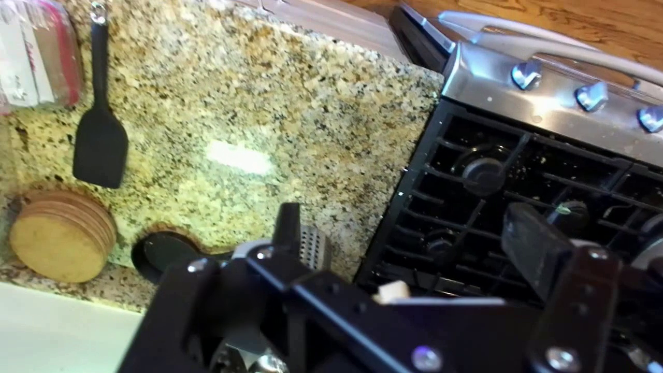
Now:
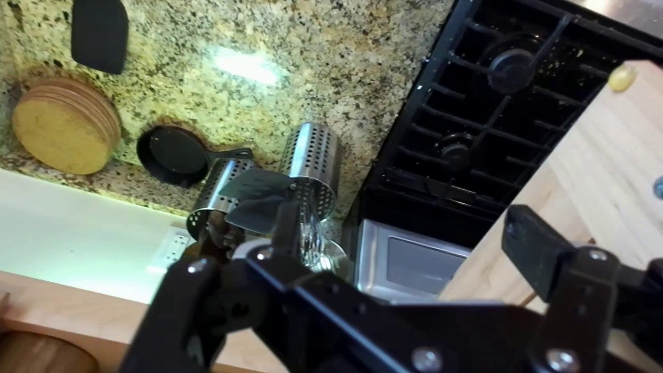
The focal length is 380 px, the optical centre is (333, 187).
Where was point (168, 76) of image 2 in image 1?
[163, 187]
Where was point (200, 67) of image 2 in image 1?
[194, 178]
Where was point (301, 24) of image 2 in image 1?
[288, 142]
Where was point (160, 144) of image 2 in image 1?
[154, 248]
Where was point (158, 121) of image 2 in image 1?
[152, 227]
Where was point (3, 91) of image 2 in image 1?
[3, 206]
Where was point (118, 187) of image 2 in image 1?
[111, 293]
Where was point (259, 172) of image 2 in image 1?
hidden
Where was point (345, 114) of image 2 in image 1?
[332, 216]
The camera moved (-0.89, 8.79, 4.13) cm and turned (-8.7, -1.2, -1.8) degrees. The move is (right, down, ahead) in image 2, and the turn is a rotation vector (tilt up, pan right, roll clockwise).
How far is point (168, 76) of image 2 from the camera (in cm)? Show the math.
In image 1: (163, 187)
Lens distortion: small
Corrected for the turn = (163, 187) rotated by (8.7, 1.2, 1.8) degrees = (171, 124)
Disparity in y = 124 - 76 = 48 px
Pixels from centre = 124 - 187 = -63 px
Depth = (focal length · move down - pixels from centre · move ahead) / disparity = (380 · 8.79 - (-63) · 4.13) / 48 = (3340.2 - (-260.19)) / 48 = 3600.39 / 48 = 75.0 cm
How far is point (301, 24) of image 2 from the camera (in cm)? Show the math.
In image 1: (288, 142)
Lens distortion: small
Corrected for the turn = (288, 142) rotated by (8.7, 1.2, 1.8) degrees = (297, 81)
Disparity in y = 81 - 24 = 57 px
Pixels from centre = 81 - 187 = -106 px
Depth = (focal length · move down - pixels from centre · move ahead) / disparity = (380 · 8.79 - (-106) · 4.13) / 57 = (3340.2 - (-437.78)) / 57 = 3777.98 / 57 = 66.3 cm
